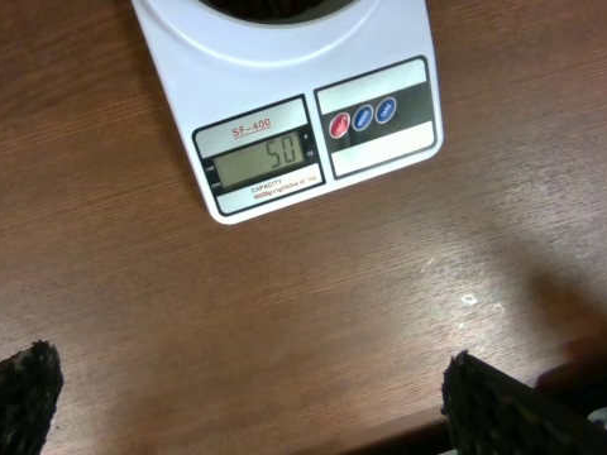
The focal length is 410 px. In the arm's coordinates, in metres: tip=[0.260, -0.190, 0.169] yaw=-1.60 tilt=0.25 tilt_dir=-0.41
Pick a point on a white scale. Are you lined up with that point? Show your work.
White scale: at (302, 95)
Going straight down, the gripper lands at: (232, 224)
Offset right in the picture: about 0.040 m
Offset up in the picture: about 0.076 m
Picture right, in the arm's axes = (cos(yaw), sin(yaw)) = (cos(-1.60), sin(-1.60)) = (-0.029, -1.000)
Picture up, in the arm's axes = (-sin(yaw), cos(yaw)) = (1.000, -0.029)
Move = offset right * picture right + offset up * picture up = 0.040 * (-0.029, -1.000) + 0.076 * (1.000, -0.029) = (0.075, -0.042) m
Target = tip + move = (0.260, -0.190) + (0.075, -0.042) = (0.335, -0.232) m
Length of the move = sqrt(0.075^2 + (-0.042)^2) = 0.086 m
Lined up (within 0.02 m)? 0.086 >= 0.02, so no
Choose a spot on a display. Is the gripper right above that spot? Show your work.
Display: at (272, 156)
Going straight down, the gripper lands at: (232, 224)
Offset right in the picture: about 0.023 m
Offset up in the picture: about 0.042 m
Picture right, in the arm's axes = (cos(yaw), sin(yaw)) = (cos(-1.60), sin(-1.60)) = (-0.029, -1.000)
Picture up, in the arm's axes = (-sin(yaw), cos(yaw)) = (1.000, -0.029)
Move = offset right * picture right + offset up * picture up = 0.023 * (-0.029, -1.000) + 0.042 * (1.000, -0.029) = (0.041, -0.024) m
Target = tip + move = (0.260, -0.190) + (0.041, -0.024) = (0.301, -0.214) m
Length of the move = sqrt(0.041^2 + (-0.024)^2) = 0.048 m
Lined up (within 0.02 m)? 0.048 >= 0.02, so no
